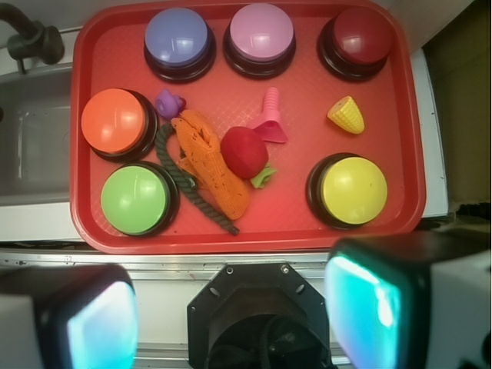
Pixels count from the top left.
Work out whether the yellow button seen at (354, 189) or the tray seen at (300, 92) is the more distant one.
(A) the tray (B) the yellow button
A
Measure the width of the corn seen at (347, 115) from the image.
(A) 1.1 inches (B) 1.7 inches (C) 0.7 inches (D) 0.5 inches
A
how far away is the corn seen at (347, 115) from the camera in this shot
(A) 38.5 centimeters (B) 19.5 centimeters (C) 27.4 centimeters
C
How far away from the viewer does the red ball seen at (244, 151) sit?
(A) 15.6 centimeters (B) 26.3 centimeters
B
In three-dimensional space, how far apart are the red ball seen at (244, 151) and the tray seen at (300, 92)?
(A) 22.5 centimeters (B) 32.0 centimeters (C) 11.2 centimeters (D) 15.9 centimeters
C
